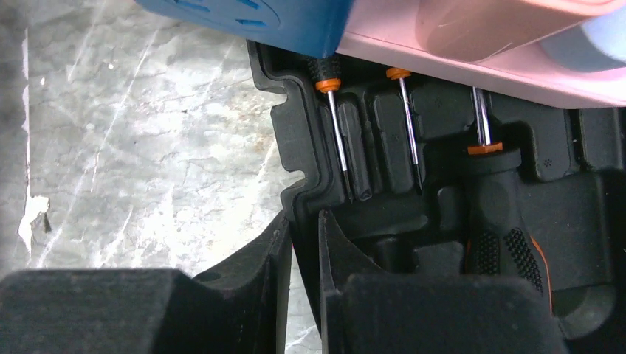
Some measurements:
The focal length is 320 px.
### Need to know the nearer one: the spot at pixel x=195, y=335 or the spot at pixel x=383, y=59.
The spot at pixel x=195, y=335

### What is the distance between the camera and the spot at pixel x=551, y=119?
Approximately 129 millimetres

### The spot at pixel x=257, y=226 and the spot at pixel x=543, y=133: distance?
Approximately 135 millimetres

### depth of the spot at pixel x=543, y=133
Approximately 129 millimetres

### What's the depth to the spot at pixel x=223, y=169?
Approximately 162 millimetres

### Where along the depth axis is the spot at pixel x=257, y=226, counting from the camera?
Approximately 165 millimetres

